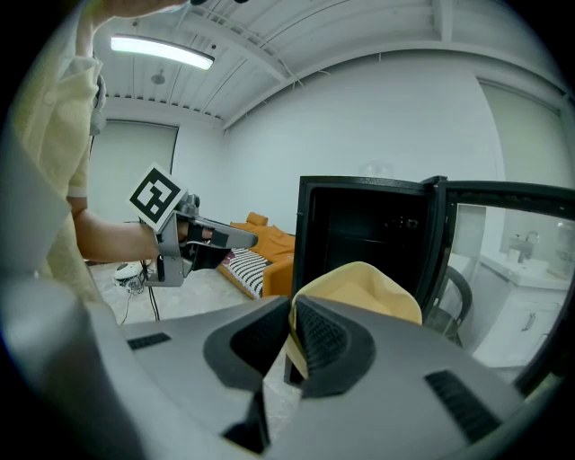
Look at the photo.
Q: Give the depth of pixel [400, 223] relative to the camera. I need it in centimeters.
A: 33.7cm
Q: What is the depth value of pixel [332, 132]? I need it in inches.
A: 44.6in
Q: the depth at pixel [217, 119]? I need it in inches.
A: 89.6in
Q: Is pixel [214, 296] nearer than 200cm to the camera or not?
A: yes
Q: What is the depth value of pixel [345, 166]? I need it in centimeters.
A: 110.2cm
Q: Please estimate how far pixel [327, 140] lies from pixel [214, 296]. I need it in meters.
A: 1.981m
